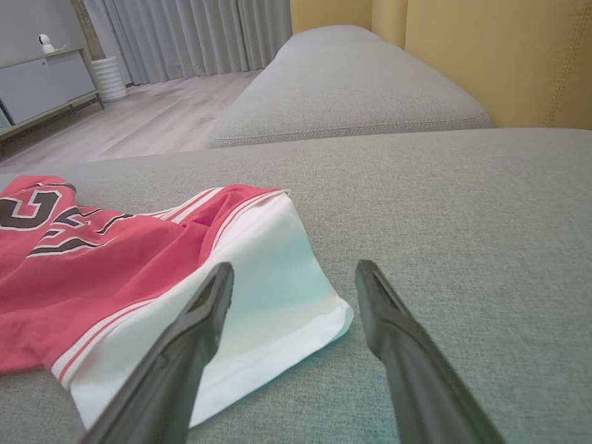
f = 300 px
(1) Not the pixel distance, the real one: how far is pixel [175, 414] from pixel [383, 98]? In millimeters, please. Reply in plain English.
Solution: Just about 633 millimetres.
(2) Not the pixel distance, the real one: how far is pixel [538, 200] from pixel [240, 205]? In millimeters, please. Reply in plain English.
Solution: Just about 222 millimetres.
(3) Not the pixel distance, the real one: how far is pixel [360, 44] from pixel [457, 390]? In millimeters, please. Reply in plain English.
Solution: Just about 1334 millimetres.
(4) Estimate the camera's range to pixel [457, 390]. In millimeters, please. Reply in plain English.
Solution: That's 59 millimetres.
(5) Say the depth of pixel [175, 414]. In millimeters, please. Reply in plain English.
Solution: I'd say 61 millimetres.
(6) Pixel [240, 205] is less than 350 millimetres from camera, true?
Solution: Yes.
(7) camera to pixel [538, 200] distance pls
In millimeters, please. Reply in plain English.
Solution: Close to 231 millimetres.
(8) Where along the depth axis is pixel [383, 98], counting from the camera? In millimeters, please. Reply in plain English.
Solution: About 599 millimetres.
